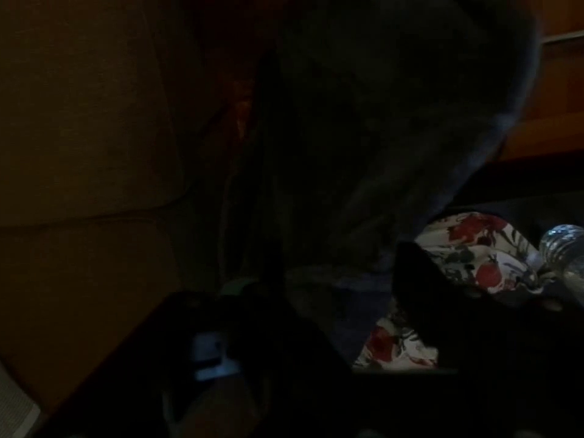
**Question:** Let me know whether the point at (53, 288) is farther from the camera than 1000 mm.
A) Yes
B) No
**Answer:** B) No

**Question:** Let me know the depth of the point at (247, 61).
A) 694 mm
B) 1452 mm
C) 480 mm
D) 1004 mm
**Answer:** D) 1004 mm

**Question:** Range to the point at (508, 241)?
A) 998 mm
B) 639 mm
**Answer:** B) 639 mm

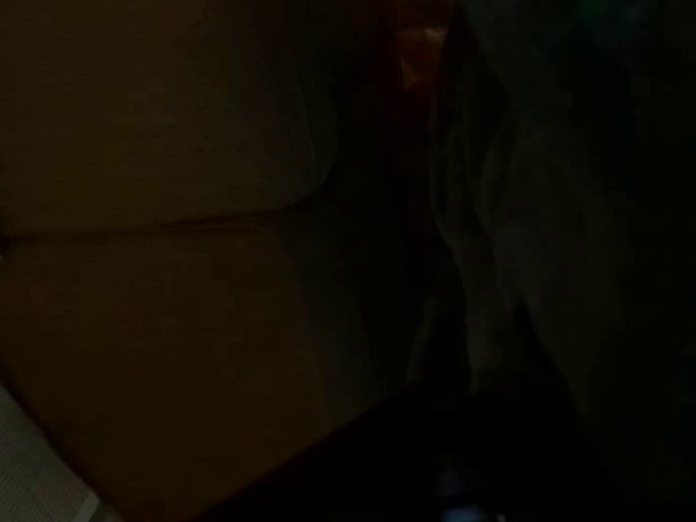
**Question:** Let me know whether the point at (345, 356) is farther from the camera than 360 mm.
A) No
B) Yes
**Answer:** B) Yes

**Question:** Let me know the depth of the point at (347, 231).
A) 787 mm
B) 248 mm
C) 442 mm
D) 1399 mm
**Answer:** A) 787 mm

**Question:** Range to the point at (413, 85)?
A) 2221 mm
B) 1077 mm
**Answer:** B) 1077 mm

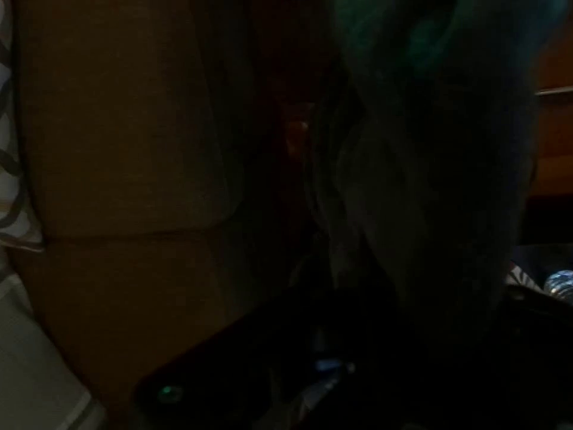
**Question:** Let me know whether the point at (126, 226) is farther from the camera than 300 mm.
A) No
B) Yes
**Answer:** B) Yes

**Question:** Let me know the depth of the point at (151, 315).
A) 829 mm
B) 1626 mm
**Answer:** A) 829 mm

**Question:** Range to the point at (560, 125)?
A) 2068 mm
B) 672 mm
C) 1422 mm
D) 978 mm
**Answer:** D) 978 mm

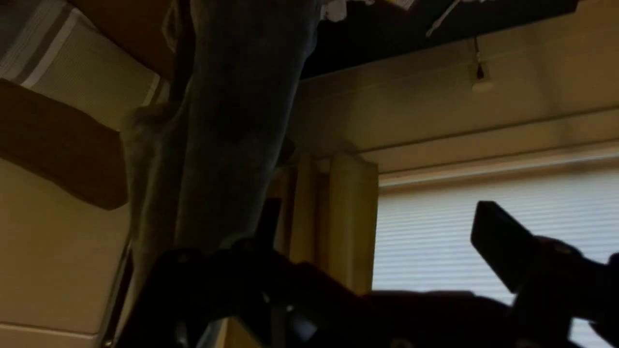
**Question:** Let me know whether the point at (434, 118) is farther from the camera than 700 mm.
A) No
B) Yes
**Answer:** B) Yes

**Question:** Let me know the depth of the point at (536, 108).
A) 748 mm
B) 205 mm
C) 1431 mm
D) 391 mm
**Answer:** C) 1431 mm

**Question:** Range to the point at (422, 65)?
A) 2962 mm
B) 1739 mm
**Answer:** B) 1739 mm

